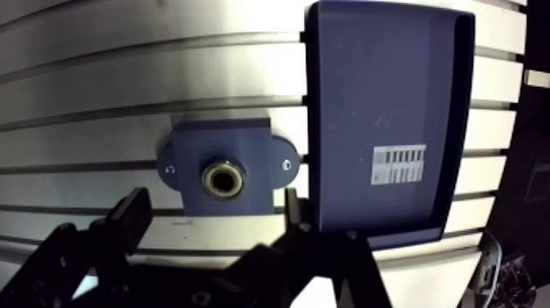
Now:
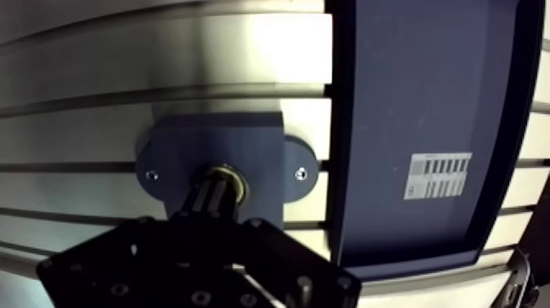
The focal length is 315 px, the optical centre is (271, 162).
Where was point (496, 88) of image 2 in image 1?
[442, 91]
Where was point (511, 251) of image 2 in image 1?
[481, 234]
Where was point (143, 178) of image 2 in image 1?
[163, 173]
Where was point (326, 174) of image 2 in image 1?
[306, 165]
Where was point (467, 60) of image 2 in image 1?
[414, 70]
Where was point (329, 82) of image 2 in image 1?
[305, 94]
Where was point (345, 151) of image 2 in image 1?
[317, 146]
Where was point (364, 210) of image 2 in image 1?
[338, 194]
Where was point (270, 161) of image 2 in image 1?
[261, 154]
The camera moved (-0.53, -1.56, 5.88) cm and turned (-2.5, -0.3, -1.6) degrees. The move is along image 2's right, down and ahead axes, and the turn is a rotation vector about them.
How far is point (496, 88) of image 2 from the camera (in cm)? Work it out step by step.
Match in image 1: (442, 91)
Lens distortion: too large to triangulate
Depth: about 16.6 cm
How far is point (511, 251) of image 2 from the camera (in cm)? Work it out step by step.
Match in image 1: (481, 234)
Lens distortion: too large to triangulate
Depth: about 25.2 cm
